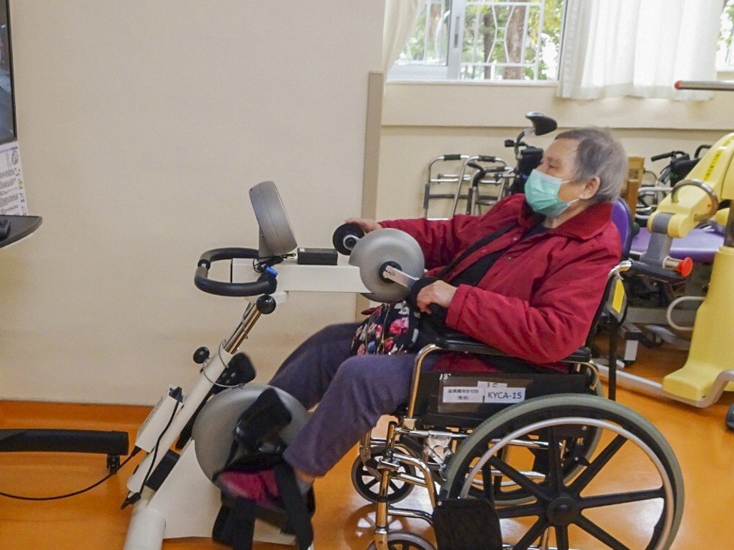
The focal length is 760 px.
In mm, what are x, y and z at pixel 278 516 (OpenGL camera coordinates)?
(-227, -617, -1944)

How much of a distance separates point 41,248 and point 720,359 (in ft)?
8.31

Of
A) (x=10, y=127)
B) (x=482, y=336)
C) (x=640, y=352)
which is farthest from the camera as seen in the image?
(x=640, y=352)

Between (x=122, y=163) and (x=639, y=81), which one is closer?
(x=122, y=163)

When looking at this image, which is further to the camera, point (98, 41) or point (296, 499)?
point (98, 41)

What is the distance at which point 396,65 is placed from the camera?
405 cm

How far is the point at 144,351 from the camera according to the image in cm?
261

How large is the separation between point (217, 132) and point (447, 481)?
4.37 feet

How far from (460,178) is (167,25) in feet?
6.21

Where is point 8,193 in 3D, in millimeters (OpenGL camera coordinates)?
(-996, 225, -2098)

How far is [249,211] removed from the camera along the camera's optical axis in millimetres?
2478

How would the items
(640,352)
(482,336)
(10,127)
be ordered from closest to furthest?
(482,336), (10,127), (640,352)

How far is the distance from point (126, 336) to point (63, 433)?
1.33 feet

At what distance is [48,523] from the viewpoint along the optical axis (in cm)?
205

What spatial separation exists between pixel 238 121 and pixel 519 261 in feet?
3.46

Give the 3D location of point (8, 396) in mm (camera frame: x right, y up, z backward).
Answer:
(-1250, -425, -2637)

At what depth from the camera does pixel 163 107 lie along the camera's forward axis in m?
2.40

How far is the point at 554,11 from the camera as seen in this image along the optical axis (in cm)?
404

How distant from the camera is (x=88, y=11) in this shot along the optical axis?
2.32m

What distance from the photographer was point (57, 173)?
2434 millimetres

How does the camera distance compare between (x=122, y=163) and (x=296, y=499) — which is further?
(x=122, y=163)

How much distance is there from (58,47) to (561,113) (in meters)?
2.57

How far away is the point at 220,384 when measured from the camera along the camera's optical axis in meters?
1.92
